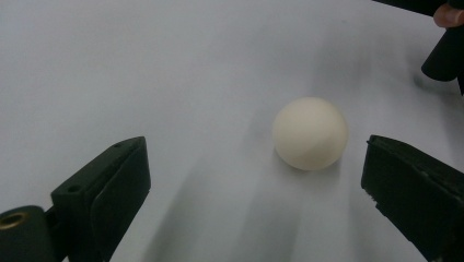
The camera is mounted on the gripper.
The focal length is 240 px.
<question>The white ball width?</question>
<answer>37mm.</answer>
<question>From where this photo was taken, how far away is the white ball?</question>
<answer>115mm.</answer>
